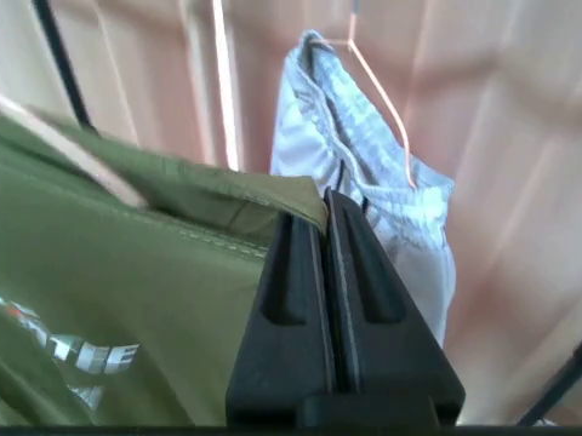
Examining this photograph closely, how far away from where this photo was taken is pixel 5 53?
0.719 metres

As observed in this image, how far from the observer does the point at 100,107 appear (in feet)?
2.485

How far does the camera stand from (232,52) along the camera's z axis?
565 millimetres

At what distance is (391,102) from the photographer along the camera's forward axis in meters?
0.543

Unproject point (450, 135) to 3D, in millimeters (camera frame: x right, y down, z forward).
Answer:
(229, -119, 564)

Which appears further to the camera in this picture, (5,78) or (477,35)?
(5,78)

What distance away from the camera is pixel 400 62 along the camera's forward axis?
505 mm

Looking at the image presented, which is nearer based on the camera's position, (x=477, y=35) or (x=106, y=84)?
(x=477, y=35)

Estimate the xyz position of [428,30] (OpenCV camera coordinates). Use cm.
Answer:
(16.6, -22.6, 47.2)

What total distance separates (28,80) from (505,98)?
84.4 cm

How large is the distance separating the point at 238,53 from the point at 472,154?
1.213 ft

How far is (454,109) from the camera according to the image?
53.7 centimetres

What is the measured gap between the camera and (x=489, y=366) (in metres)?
0.795

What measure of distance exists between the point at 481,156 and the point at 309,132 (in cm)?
29.0

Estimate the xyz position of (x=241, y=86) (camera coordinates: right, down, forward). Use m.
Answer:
(-0.074, -0.199, 0.594)

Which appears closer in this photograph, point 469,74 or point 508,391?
point 469,74

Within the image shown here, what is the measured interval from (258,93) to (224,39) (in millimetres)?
89

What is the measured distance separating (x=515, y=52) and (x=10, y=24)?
0.816 metres

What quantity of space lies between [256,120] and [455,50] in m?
0.300

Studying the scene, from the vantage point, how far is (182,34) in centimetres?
57.0

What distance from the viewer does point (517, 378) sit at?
76.8 centimetres
